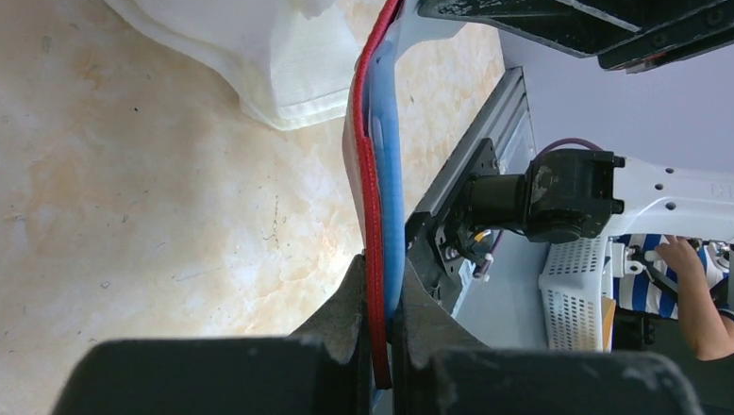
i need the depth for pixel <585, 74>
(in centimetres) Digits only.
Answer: 61.9
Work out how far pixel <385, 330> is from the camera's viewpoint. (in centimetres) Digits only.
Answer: 8.6
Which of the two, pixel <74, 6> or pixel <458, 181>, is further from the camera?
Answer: pixel <458, 181>
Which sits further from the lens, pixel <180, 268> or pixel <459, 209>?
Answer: pixel <459, 209>
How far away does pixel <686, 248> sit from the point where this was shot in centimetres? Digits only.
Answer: 111.6
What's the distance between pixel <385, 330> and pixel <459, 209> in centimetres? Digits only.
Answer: 36.8
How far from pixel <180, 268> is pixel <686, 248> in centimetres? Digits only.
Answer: 136.2
